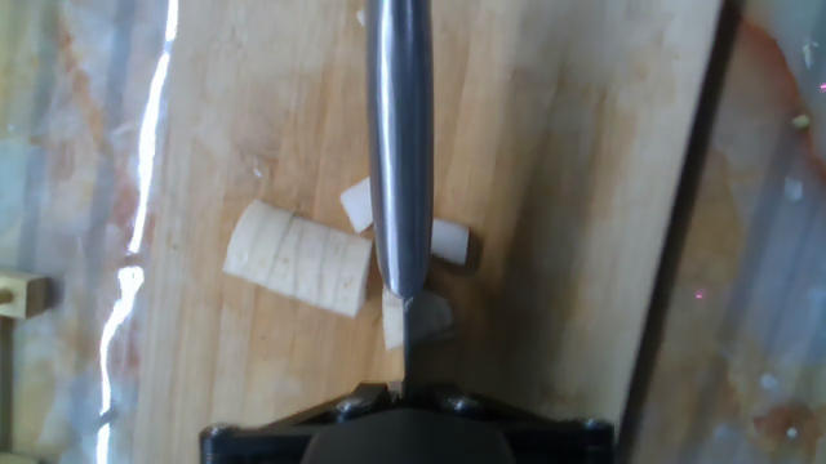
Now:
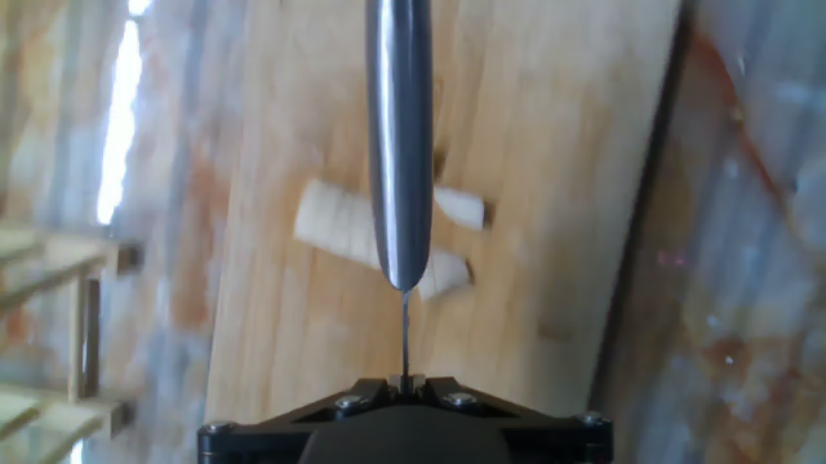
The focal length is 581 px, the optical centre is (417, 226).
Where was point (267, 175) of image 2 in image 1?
[201, 197]
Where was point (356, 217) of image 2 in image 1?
[307, 246]
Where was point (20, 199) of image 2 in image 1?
out of view
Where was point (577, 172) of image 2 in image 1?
[590, 192]
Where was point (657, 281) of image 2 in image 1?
[695, 332]
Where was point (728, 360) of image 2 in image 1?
[790, 432]
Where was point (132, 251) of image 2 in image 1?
[46, 287]
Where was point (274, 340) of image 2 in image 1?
[213, 400]
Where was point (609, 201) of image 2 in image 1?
[632, 231]
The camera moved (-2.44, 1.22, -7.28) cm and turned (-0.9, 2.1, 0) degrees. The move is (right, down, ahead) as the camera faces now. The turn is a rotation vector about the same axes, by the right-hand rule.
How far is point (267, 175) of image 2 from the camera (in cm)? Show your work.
Match in image 1: (201, 197)
Lens distortion: small
Corrected for the turn = (201, 197) rotated by (0.9, -2.1, 0) degrees = (176, 187)
Parallax in x = 176 − 267 = -91 px
Pixels from centre = 176 − 417 = -241 px
Depth = (focal length × move right − pixels from centre × move ahead) / parallax = (581 × (-2.44) − (-241) × (-7.28)) / (-91) = (-1417.64 − 1754.48) / (-91) = -3172.12 / (-91) = 34.9 cm
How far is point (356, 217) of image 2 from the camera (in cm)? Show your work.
Match in image 1: (307, 246)
Lens distortion: small
Corrected for the turn = (307, 246) rotated by (0.9, -2.1, 0) degrees = (285, 237)
Parallax in x = 285 − 356 = -71 px
Pixels from centre = 285 − 417 = -132 px
Depth = (focal length × move right − pixels from centre × move ahead) / parallax = (581 × (-2.44) − (-132) × (-7.28)) / (-71) = (-1417.64 − 960.96) / (-71) = -2378.6 / (-71) = 33.5 cm
